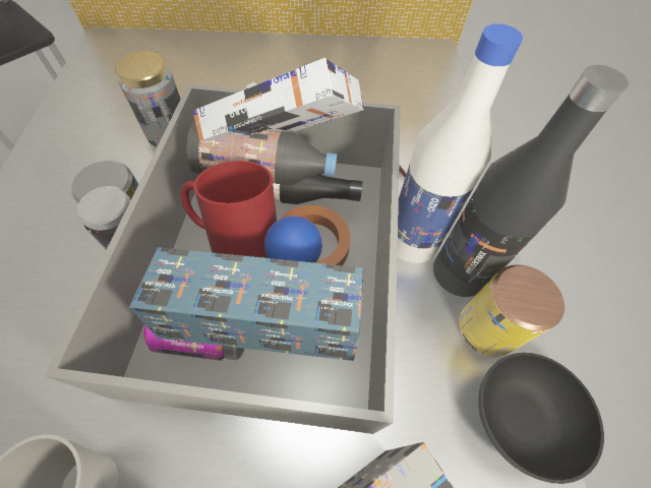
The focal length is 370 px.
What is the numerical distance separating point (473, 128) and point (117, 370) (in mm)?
450

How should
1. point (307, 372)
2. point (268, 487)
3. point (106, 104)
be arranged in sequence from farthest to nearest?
point (106, 104)
point (307, 372)
point (268, 487)

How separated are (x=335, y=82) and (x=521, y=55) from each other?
2.52m

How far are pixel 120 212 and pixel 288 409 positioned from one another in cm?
30.1

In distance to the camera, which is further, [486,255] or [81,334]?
[486,255]

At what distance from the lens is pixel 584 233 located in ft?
5.40

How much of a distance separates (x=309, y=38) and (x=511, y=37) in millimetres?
618

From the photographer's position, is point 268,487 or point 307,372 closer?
point 268,487

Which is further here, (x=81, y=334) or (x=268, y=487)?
(x=268, y=487)

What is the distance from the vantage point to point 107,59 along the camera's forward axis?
74.4cm

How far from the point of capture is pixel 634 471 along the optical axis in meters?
1.18

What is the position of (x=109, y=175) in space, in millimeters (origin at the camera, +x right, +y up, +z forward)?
(-317, 101, 545)

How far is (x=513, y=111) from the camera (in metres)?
2.06

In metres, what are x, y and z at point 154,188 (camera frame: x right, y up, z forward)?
(-0.208, 0.067, 0.450)

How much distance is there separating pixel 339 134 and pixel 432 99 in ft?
0.86

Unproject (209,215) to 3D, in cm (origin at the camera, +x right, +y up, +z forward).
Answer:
(-12.6, 3.1, 40.1)

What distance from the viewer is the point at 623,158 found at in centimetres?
189.2

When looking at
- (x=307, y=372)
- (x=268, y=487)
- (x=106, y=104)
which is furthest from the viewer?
(x=106, y=104)

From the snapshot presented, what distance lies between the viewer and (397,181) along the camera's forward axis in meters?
0.44

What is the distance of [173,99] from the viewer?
0.56 m

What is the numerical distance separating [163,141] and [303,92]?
7.94 inches

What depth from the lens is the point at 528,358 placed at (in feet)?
1.38

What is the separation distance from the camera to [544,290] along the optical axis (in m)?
0.39
